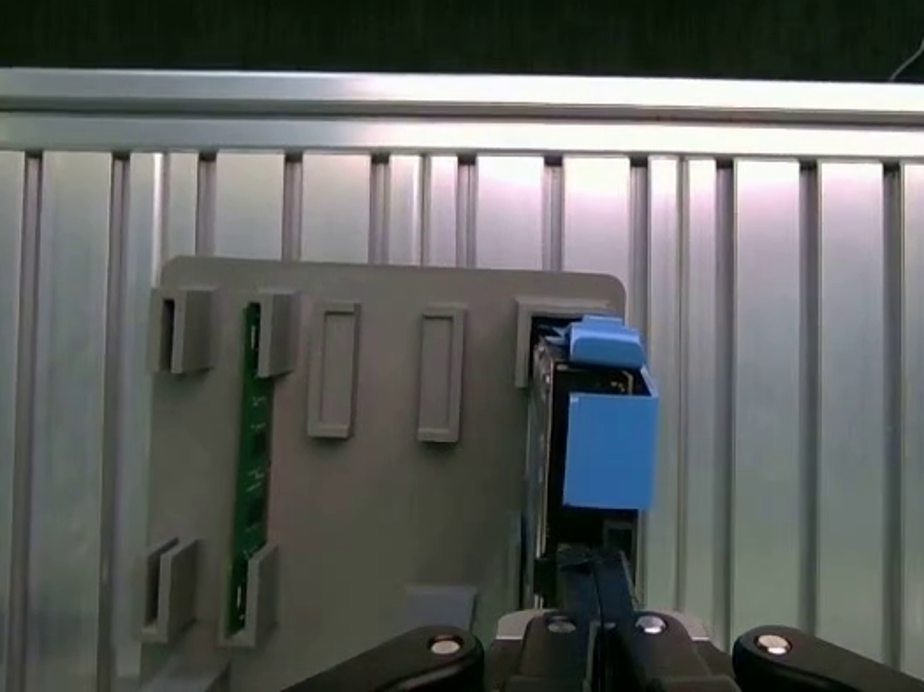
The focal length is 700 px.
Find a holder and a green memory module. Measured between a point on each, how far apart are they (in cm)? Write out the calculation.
Holder: at (391, 516), depth ~ 30.7 cm
Green memory module: at (250, 446), depth ~ 28.9 cm
Gap across the image ~ 6.5 cm
Depth gap = 30.7 - 28.9 = 1.8 cm
Straight-line distance = sqrt(gap across the image**2 + depth gap**2) = sqrt(6.5**2 + 1.8**2) = 6.7 cm
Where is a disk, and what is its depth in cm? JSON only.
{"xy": [590, 446], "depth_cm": 15.9}
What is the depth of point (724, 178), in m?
0.326
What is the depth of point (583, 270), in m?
0.319
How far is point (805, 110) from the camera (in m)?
0.324
